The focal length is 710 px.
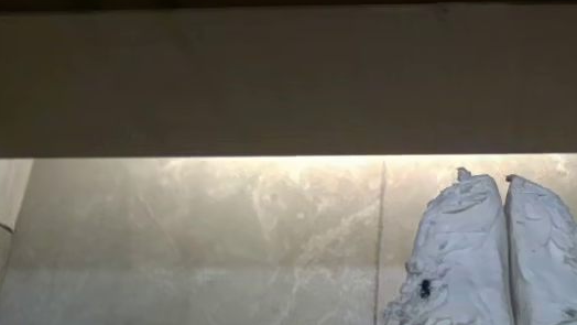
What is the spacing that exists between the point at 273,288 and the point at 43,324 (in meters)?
0.34

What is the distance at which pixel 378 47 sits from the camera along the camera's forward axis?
70.3 centimetres

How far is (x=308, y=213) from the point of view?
3.592ft

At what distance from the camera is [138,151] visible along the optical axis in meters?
0.94

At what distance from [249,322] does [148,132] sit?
30.9cm

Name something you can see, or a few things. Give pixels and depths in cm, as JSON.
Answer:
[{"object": "drawer", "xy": [349, 79], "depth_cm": 75.3}]

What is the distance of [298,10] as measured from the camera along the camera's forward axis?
0.67 metres

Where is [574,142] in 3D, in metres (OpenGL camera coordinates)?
(0.335, 0.026, -0.803)

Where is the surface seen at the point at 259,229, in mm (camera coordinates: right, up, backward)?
(-40, -102, -1099)

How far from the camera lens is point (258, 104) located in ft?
2.68

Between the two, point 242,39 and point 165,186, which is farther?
point 165,186

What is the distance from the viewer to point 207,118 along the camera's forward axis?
33.54 inches

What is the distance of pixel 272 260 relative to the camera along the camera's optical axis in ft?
3.51

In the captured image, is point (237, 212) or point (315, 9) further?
point (237, 212)

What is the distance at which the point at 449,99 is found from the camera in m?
0.76

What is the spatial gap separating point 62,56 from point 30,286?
48.3 centimetres

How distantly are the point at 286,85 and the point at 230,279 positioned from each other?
0.39m
